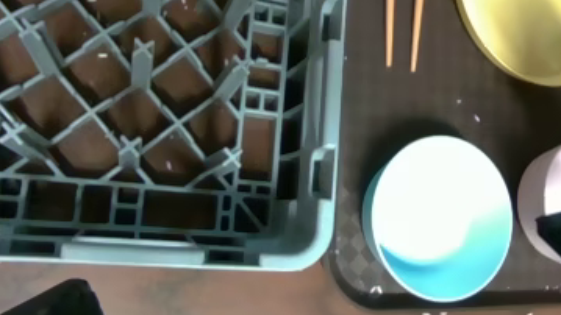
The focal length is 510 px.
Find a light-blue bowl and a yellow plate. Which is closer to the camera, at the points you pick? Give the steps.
Light-blue bowl: pixel (436, 203), depth ≈ 41.2 cm
Yellow plate: pixel (533, 2), depth ≈ 49.1 cm
Comparison: 41.2 < 49.1
Answer: light-blue bowl
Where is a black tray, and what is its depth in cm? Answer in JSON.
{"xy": [457, 99], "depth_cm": 44.5}
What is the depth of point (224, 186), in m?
0.347
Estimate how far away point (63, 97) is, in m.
0.323
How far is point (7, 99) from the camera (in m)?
0.306
